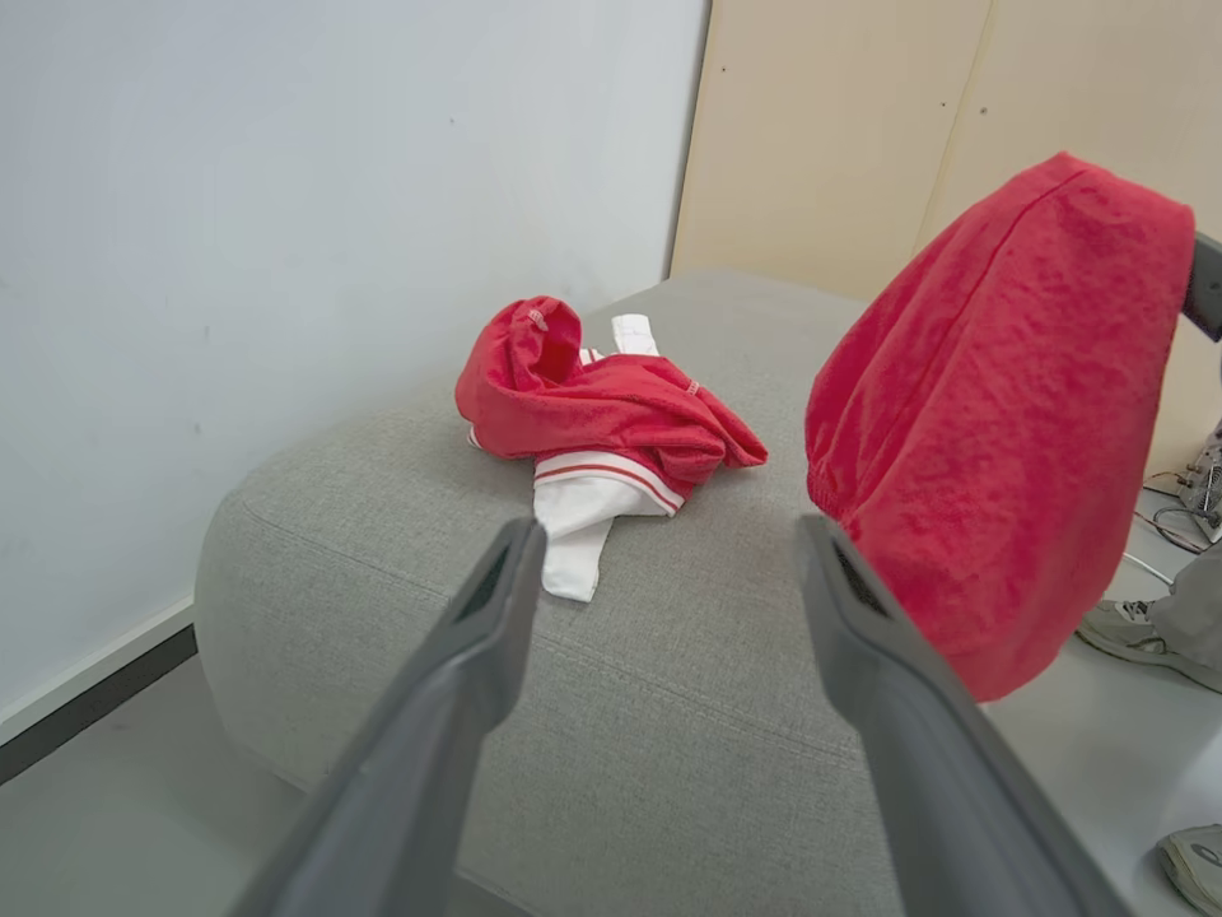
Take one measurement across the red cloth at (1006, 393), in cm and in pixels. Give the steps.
Actual size ~ 12.5 cm
Edge pixels: (880, 295), (1136, 494)
Size in the image = sqrt((1136 - 880)**2 + (494 - 295)**2) = 324 px
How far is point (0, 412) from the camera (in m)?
0.454
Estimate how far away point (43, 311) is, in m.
0.462
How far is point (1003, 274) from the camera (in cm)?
21.2
